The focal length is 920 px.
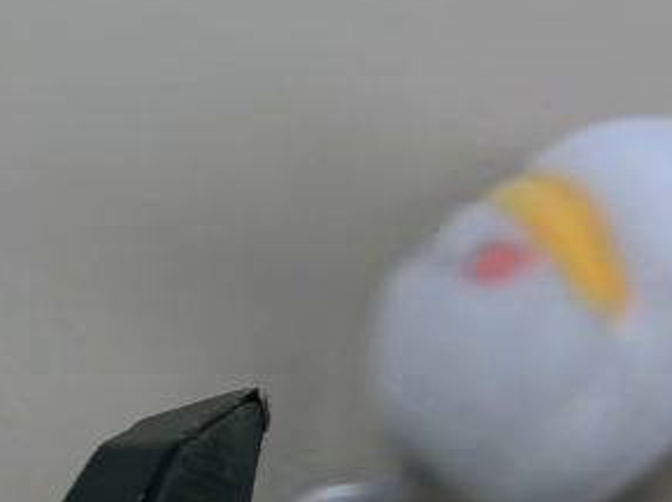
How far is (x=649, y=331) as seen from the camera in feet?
0.399

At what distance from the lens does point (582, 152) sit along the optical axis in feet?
0.461

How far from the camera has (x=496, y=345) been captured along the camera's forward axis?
0.405ft

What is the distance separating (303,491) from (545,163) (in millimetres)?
65

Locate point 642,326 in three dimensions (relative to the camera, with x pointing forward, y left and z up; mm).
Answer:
(122, -42, -10)

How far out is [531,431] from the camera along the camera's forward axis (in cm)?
12.0

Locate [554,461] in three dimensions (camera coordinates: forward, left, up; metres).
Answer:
(0.120, -0.029, -0.028)

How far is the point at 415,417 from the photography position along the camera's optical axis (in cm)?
13.4

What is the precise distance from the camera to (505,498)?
0.417 ft

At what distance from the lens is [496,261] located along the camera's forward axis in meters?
0.131

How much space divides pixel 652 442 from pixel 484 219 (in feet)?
0.136

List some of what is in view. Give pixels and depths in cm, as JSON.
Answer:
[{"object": "small white plush charm", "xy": [570, 312], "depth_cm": 12.2}]

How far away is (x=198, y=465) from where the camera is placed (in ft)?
0.270
